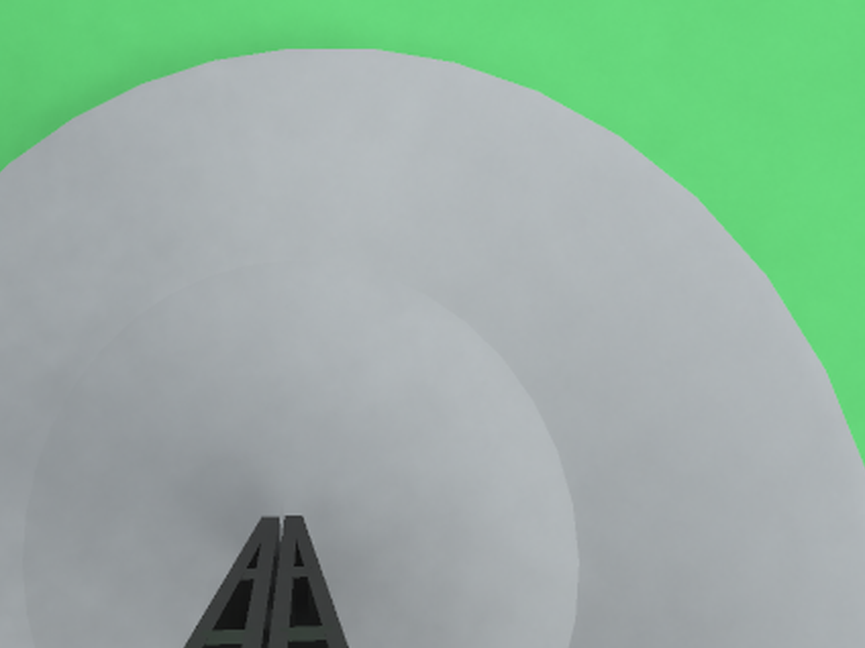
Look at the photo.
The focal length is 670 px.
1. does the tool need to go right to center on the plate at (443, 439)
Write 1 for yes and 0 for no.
1
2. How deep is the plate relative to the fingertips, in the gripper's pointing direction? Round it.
0.01 m
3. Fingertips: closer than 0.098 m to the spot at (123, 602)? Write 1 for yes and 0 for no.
1
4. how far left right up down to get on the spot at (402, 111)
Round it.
0.03 m right, 0.08 m up
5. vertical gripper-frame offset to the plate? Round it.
0.02 m up
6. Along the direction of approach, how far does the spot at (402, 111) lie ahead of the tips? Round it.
0.03 m
